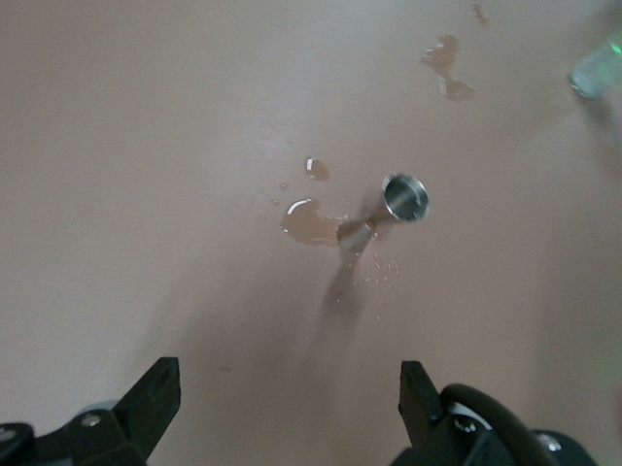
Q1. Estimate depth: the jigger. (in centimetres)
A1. 34.6 centimetres

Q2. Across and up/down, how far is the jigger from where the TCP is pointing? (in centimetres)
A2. 9.2 centimetres right, then 7.6 centimetres up

